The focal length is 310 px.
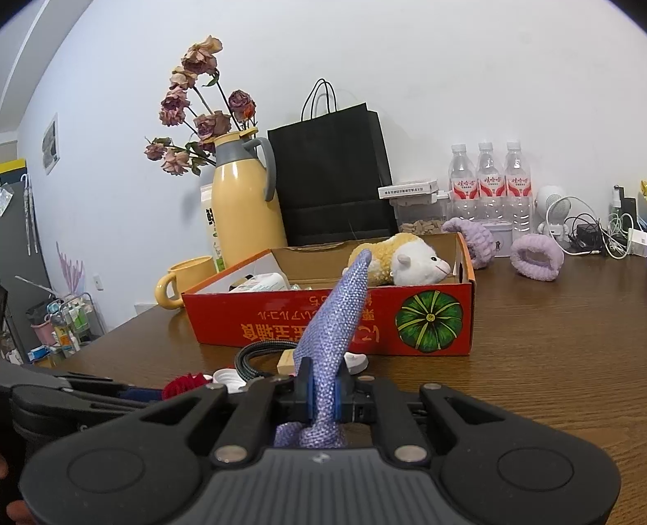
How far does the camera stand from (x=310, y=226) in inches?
26.35

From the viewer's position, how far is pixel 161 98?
0.871 metres

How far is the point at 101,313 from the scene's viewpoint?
4.770 feet

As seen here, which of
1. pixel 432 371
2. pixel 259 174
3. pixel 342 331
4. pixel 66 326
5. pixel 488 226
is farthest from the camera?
pixel 66 326

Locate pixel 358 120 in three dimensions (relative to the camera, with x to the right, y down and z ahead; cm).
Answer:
(6.9, -28.1, 55.4)

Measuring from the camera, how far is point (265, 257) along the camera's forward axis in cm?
51.7

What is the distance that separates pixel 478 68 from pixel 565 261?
44.9 centimetres

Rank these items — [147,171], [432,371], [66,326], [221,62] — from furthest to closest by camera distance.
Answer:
[66,326] → [147,171] → [221,62] → [432,371]

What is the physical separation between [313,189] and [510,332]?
1.619 ft

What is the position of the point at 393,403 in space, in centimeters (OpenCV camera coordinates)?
(1.9, 3.9, 7.7)

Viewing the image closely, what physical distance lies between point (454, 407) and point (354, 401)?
0.105 ft

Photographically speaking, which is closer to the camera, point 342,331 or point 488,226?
point 342,331

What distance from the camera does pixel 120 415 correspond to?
4.30 inches

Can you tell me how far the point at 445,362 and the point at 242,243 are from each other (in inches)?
16.95

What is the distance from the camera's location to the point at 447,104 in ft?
1.883

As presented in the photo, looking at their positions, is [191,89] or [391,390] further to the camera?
[191,89]

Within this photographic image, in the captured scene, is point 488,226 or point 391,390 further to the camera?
point 488,226

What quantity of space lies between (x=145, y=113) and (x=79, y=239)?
3.163ft

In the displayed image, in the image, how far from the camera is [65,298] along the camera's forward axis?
1573 millimetres

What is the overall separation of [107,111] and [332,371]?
151.7 centimetres

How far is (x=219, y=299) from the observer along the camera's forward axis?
0.318 m

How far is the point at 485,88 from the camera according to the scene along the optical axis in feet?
1.731

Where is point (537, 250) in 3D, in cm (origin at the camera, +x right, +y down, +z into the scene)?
(30.5, -2.5, 36.0)
